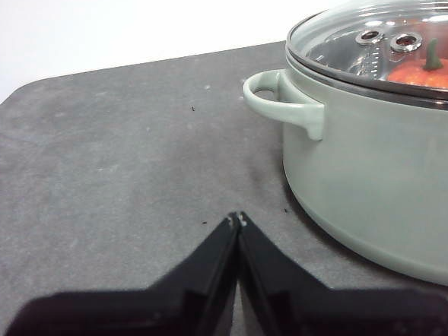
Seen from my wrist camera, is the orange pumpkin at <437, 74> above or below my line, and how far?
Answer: 37 mm up
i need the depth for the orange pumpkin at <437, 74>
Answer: 256 mm
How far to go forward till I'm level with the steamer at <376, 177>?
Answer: 60 mm
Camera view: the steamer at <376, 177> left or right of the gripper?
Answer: right
